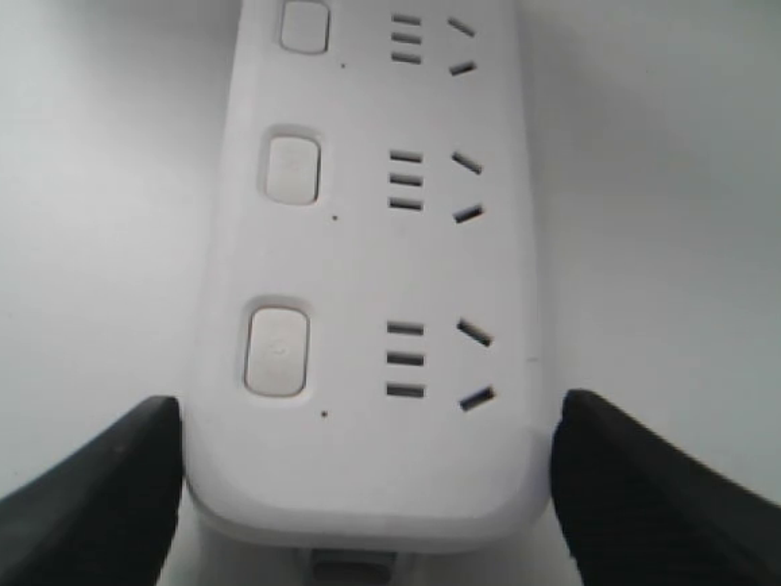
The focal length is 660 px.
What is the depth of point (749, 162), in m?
0.214
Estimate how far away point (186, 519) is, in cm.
14.1
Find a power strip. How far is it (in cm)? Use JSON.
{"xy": [363, 394], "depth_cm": 11.4}
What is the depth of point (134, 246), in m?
0.165
